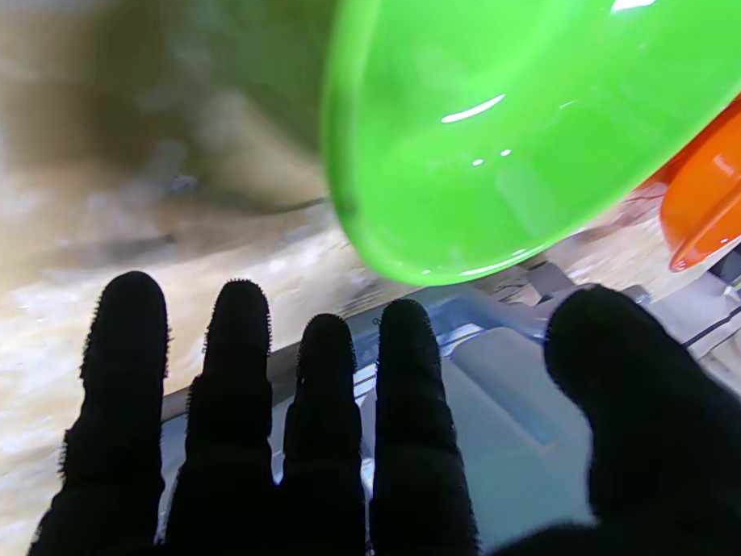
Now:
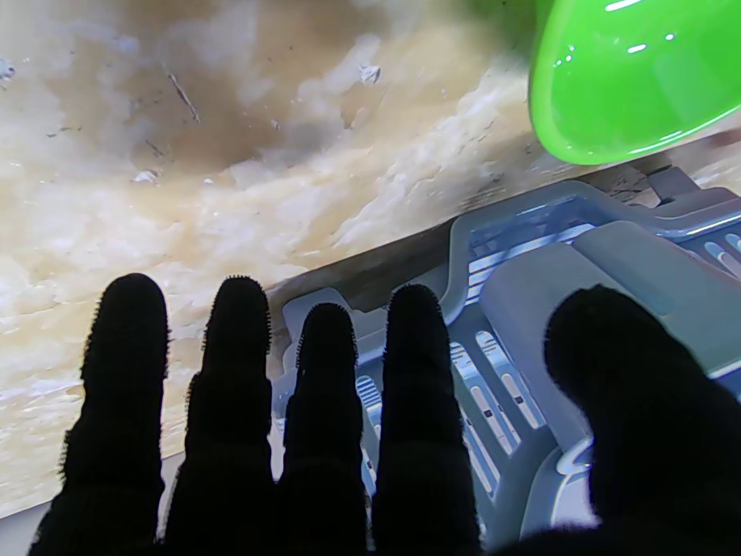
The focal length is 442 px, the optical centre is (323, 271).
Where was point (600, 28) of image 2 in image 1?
[437, 143]
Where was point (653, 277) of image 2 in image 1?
[527, 394]
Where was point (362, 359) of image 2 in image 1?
hidden
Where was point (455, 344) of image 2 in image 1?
hidden
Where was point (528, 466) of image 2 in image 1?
out of view
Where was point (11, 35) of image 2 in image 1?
out of view
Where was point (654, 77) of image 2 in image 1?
[498, 192]
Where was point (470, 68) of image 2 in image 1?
[310, 179]
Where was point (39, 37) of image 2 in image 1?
out of view
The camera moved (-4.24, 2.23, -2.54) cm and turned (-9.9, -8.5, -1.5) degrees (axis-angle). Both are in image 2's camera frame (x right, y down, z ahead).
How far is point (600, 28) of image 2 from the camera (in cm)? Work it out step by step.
Same point in image 1: (437, 143)
Lens distortion: small
Without the rotation = (437, 143) rotated by (9.9, 8.5, 1.5) degrees = (526, 49)
Parallax in x = 526 - 600 = -74 px
Pixels from centre = 526 - 323 = 203 px
Depth = (focal length × move right - pixels from centre × move ahead) / parallax = (442 × (-4.24) - 203 × (-2.54)) / (-74) = (-1874.08 - (-515.62)) / (-74) = -1358.46 / (-74) = 18.4 cm
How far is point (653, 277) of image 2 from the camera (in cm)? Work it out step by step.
Same point in image 1: (527, 394)
Lens distortion: small
Without the rotation = (527, 394) rotated by (9.9, 8.5, 1.5) degrees = (601, 328)
Parallax in x = 601 - 653 = -52 px
Pixels from centre = 601 - 323 = 278 px
Depth = (focal length × move right - pixels from centre × move ahead) / parallax = (442 × (-4.24) - 278 × (-2.54)) / (-52) = (-1874.08 - (-706.12)) / (-52) = -1167.96 / (-52) = 22.5 cm
